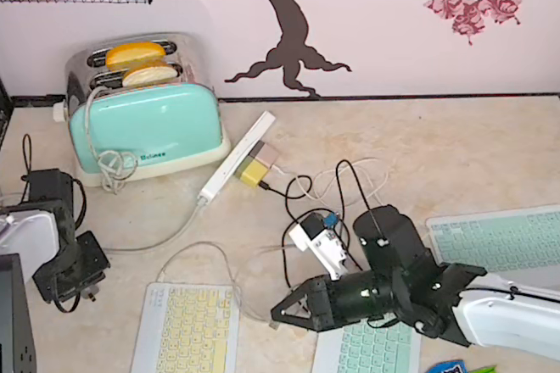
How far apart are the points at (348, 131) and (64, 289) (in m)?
0.594
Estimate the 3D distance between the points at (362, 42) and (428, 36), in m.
0.125
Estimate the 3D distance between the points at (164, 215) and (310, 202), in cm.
25.4
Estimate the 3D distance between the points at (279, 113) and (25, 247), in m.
0.662
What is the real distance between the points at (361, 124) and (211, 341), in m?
0.521
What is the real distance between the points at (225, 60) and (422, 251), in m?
0.652
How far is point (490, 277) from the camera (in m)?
0.639
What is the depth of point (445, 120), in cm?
120.8
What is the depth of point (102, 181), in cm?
103.0
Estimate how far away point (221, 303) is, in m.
0.950
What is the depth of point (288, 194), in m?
1.088
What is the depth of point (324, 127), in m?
1.195
